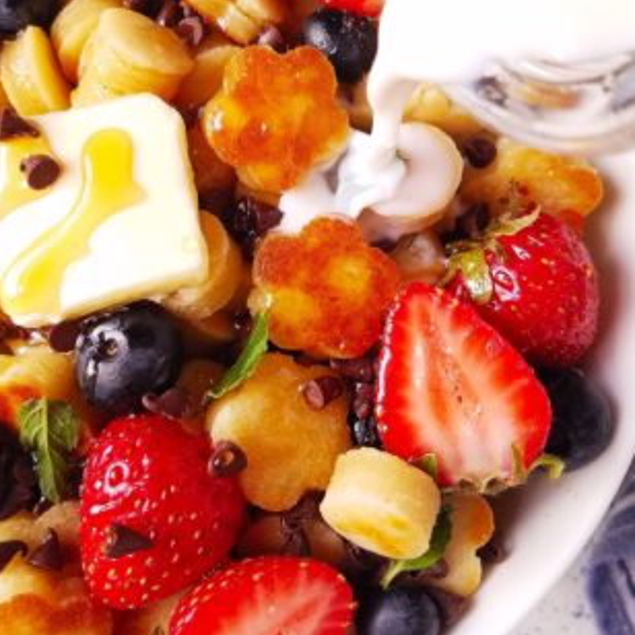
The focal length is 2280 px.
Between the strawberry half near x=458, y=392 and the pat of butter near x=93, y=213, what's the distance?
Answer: Best guess: 2.4 inches.
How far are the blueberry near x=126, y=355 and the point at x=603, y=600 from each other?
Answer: Approximately 4.0 inches.
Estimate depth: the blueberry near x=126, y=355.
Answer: 13.2 inches from the camera.
